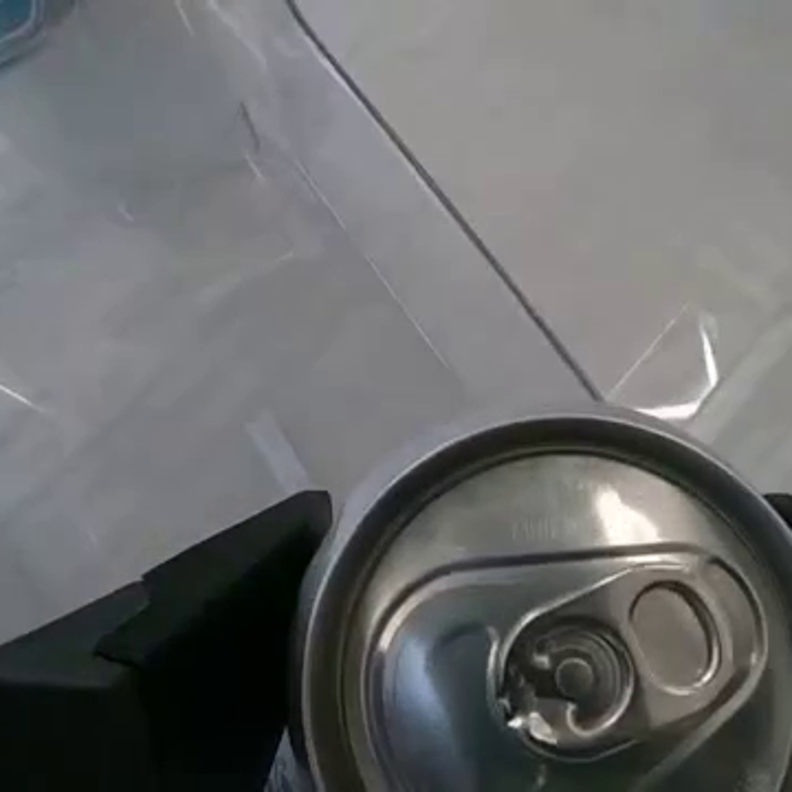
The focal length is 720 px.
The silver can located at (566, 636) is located 3.5 centimeters from the end effector's fingertips.
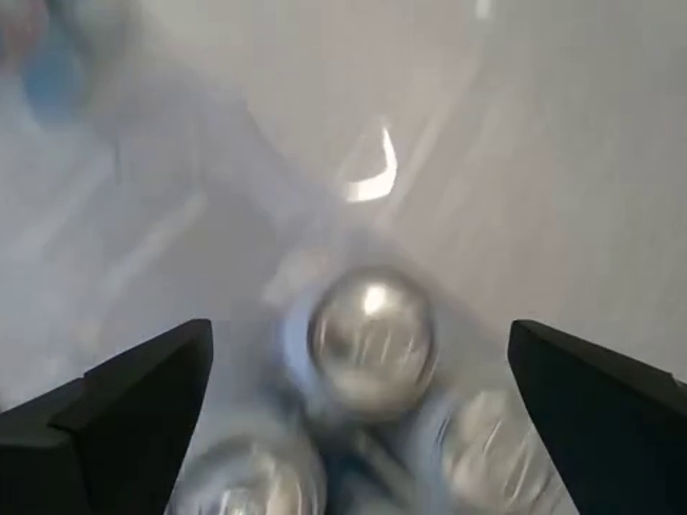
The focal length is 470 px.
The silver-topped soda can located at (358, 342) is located 19.6 centimeters from the end effector's fingertips.
